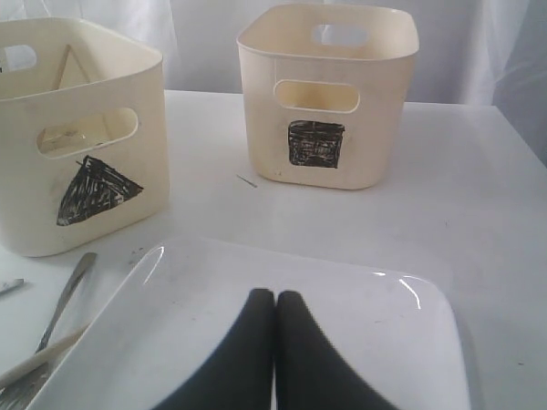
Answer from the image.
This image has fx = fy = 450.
**Say someone nudges the plate near (388, 321) straight away from the middle of the picture. Would it slide left or right?**
right

**Suppose you trimmed away the left half of the picture. Would most of the fork near (19, 392) remain?**
no

